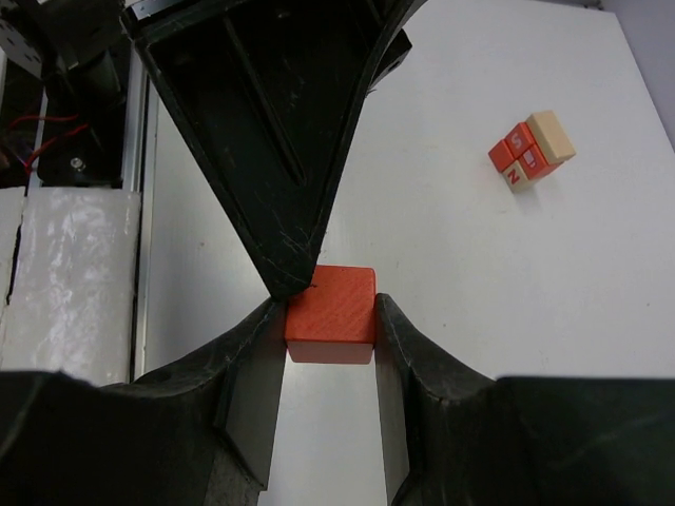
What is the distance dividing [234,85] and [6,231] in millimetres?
354

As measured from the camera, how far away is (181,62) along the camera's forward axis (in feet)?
0.358

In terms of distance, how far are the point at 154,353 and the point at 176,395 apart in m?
0.332

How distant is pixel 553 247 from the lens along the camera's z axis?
19.11 inches

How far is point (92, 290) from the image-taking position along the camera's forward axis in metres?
0.349

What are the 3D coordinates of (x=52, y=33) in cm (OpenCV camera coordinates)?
(-21.0, -15.4, 29.2)

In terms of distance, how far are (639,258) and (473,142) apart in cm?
25.3

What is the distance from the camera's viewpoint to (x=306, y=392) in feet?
1.200

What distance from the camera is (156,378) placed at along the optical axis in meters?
0.073

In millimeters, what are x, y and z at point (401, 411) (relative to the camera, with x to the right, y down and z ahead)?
(9, 27, 69)

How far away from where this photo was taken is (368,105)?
1.624 feet

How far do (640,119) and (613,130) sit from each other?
0.064 metres

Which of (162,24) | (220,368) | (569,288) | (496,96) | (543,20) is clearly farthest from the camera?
(543,20)

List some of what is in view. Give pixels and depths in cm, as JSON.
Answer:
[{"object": "red-orange block", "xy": [330, 313], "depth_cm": 13.7}]

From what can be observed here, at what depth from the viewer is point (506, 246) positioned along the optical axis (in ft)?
1.545

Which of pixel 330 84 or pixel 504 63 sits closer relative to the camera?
pixel 330 84

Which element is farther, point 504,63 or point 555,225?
point 504,63

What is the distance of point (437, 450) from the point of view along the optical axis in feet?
0.183
